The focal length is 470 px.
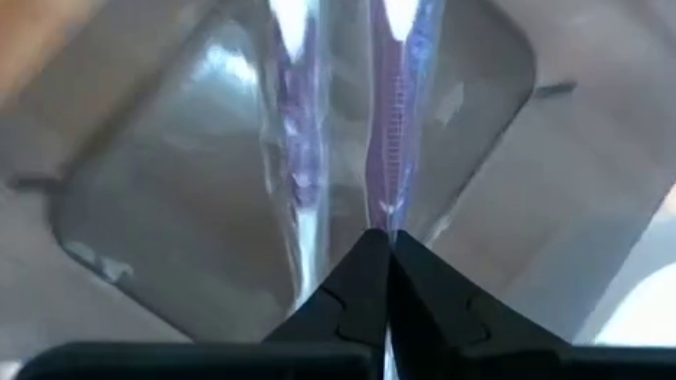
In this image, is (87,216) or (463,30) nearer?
(87,216)

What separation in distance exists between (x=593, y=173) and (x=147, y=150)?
185 mm

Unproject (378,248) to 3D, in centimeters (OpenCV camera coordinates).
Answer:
(0.8, 1.1, 9.3)

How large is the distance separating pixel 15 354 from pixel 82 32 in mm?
111

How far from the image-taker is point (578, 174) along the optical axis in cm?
20.4

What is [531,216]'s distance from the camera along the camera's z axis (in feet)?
0.656

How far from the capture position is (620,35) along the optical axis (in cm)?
20.5

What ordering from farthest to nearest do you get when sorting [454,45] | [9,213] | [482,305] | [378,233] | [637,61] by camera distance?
[637,61] > [454,45] > [9,213] > [378,233] > [482,305]

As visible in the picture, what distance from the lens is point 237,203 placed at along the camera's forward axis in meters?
0.172

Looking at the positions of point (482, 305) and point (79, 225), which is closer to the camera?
point (482, 305)

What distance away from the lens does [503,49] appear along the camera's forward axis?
19.2cm

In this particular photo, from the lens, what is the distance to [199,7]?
165mm

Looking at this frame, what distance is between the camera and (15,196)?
6.15 inches

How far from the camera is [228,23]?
0.167 metres

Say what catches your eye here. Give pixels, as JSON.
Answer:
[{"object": "wrapped purple toothbrush", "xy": [382, 213]}]

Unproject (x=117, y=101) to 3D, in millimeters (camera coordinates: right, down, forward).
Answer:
(-76, -31, 161)

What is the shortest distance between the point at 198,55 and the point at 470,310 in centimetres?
13.7

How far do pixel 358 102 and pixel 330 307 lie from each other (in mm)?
123
